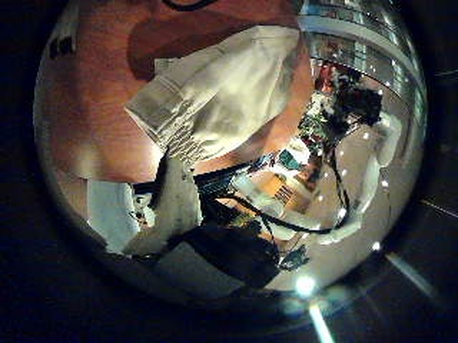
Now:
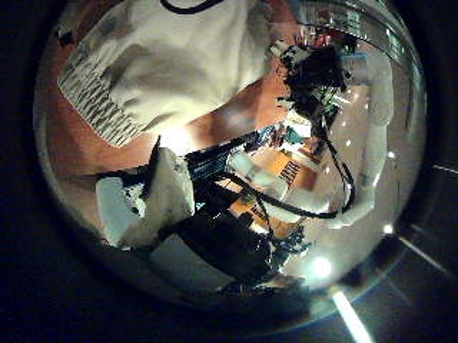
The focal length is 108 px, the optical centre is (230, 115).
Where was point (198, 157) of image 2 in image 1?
[208, 175]
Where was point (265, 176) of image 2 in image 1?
[264, 197]
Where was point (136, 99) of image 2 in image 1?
[212, 141]
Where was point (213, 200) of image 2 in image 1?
[215, 215]
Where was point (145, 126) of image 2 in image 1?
[204, 157]
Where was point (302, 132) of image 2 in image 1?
[301, 159]
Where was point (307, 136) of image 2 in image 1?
[304, 163]
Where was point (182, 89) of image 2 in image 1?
[235, 131]
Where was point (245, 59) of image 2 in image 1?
[270, 101]
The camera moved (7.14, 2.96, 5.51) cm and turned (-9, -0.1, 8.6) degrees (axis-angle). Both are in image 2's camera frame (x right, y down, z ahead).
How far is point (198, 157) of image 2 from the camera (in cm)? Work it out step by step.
Same point in image 1: (208, 175)
Lens distortion: too large to triangulate
Depth by eye ≈ 41.5 cm
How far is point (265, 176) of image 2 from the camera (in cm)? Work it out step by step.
Same point in image 1: (264, 197)
Lens distortion: too large to triangulate
Depth by eye ≈ 45.1 cm
